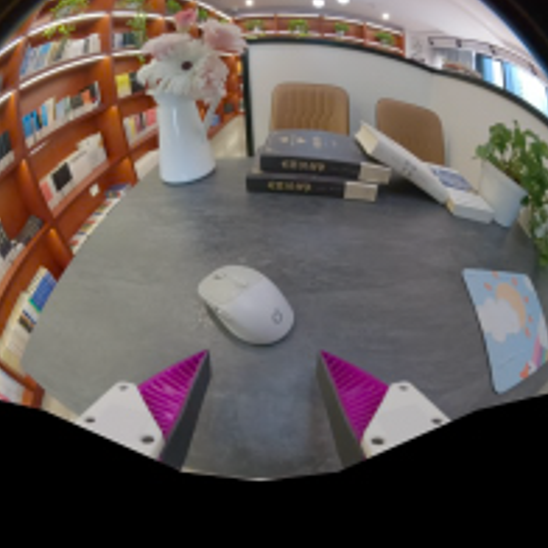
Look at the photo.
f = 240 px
[request] Estimate how far from the lens the surface at (404, 155) is.
[reply] 0.362 m
[request] Camera distance of the surface at (239, 275)?
[reply] 0.249 m
[request] When you look at this picture and think about how far things are from the camera, which would you say is nearer, the surface at (143, 280) or the surface at (378, 88)?
[reply] The surface at (143, 280)
[request] What distance separates the surface at (376, 404) from the camera?
[reply] 0.089 m
